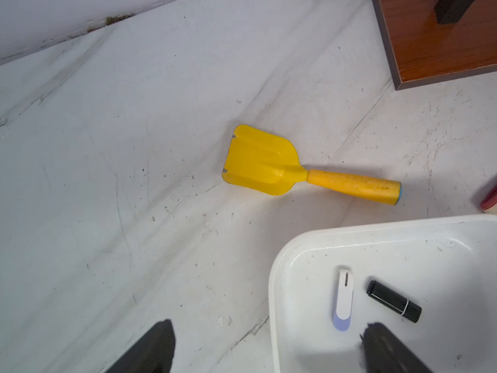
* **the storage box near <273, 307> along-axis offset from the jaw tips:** 91 mm
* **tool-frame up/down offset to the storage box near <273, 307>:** Down 92 mm
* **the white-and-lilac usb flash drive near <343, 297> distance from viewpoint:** 267 mm
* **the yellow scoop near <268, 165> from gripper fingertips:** 214 mm
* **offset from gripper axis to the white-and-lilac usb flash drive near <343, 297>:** Right 78 mm, down 124 mm
